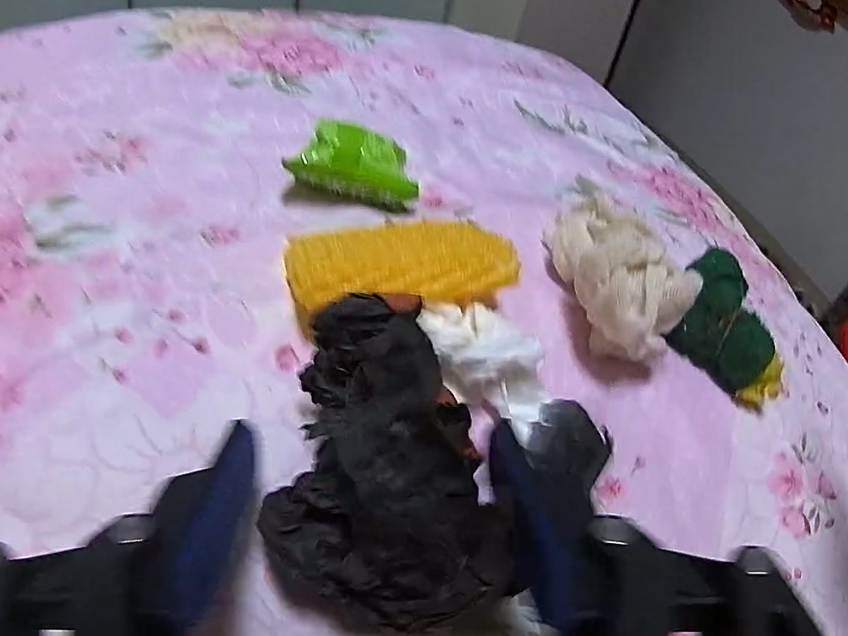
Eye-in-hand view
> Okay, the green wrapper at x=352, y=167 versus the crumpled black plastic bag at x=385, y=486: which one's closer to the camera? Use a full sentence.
When the green wrapper at x=352, y=167 and the crumpled black plastic bag at x=385, y=486 are compared by distance to the camera, the closer is the crumpled black plastic bag.
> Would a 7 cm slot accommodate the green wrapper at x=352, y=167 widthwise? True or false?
True
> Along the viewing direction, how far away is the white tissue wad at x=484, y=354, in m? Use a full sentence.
Relative to the camera, the white tissue wad at x=484, y=354 sits at a depth of 0.155 m.
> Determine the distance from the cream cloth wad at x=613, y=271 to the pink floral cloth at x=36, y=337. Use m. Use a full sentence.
The Euclidean distance from the cream cloth wad at x=613, y=271 to the pink floral cloth at x=36, y=337 measures 0.205 m.
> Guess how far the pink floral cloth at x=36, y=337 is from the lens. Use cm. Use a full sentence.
In camera coordinates, the pink floral cloth at x=36, y=337 has a depth of 15.4 cm.
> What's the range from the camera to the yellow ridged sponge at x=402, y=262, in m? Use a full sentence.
The camera is separated from the yellow ridged sponge at x=402, y=262 by 0.175 m.
